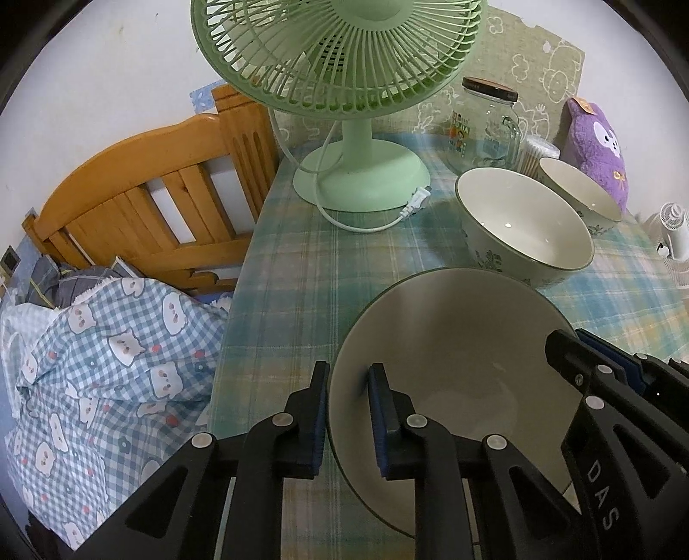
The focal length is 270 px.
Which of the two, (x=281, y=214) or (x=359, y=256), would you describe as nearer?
(x=359, y=256)

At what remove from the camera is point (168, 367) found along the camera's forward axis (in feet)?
1.33

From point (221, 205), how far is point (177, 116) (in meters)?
0.21

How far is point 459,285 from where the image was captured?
0.417 ft

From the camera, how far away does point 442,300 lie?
0.434 ft

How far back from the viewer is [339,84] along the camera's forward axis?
0.442 feet

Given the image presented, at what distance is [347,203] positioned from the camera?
26.8 centimetres

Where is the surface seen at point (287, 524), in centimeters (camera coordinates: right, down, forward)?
(-3.7, 13.7, 11.6)

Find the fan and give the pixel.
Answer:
[345,52]

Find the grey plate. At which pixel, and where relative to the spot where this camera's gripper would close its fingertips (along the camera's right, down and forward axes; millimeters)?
(452, 345), offset (61, -9, 13)

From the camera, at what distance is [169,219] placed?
48.3 cm

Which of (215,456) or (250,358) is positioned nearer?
(215,456)

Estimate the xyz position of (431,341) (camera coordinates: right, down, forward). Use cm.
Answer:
(4.7, 2.3, 14.2)

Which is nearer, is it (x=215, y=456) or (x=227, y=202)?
(x=215, y=456)

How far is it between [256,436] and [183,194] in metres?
0.52

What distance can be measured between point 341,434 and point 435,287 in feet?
0.27

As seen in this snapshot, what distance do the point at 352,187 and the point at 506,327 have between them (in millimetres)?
214

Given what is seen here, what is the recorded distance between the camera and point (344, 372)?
10.7cm

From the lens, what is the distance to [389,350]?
5.11 inches
